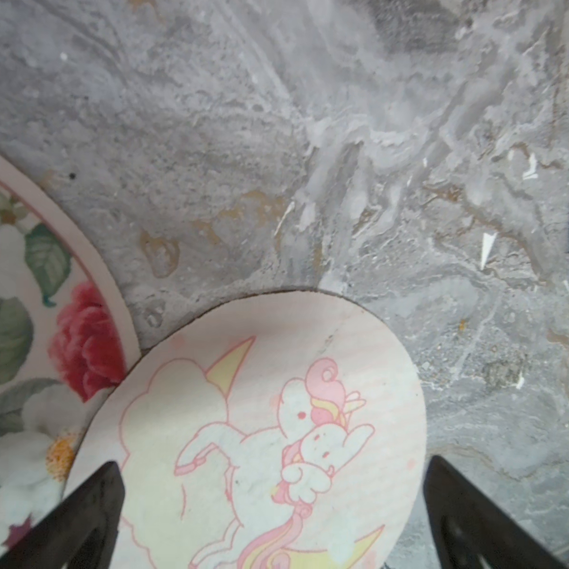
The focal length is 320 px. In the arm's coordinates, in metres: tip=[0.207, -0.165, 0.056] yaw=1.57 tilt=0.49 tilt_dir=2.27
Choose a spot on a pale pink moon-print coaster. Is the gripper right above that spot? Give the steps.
Pale pink moon-print coaster: pixel (261, 429)
Going straight down, the gripper lands at: (237, 400)
Error right in the picture ≈ 0.010 m
Error up in the picture ≈ -0.015 m
Picture right, in the arm's axes = (cos(yaw), sin(yaw)) = (cos(1.57), sin(1.57)) = (0.001, 1.000)
Picture up, in the arm's axes = (-sin(yaw), cos(yaw)) = (-1.000, 0.001)
Move = error right * picture right + error up * picture up = 0.010 * (0.001, 1.000) + (-0.015) * (-1.000, 0.001) = (0.015, 0.010) m
Goal = tip + move = (0.207, -0.165) + (0.015, 0.010) = (0.222, -0.155) m
Length of the move = sqrt(0.015^2 + 0.010^2) = 0.018 m
Lined up (within 0.02 m)? 0.018 < 0.02, so yes
